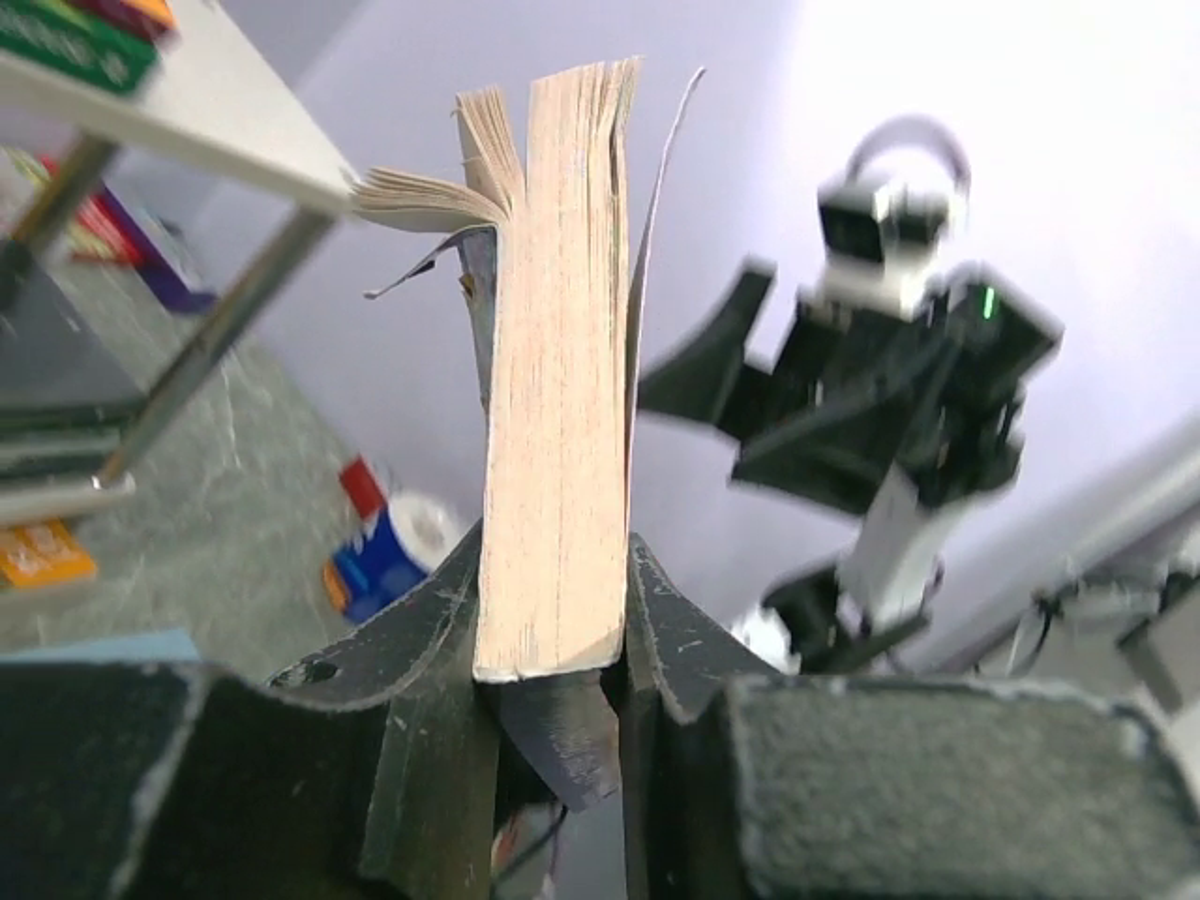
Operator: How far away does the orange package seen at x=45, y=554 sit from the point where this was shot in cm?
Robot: 48.4 cm
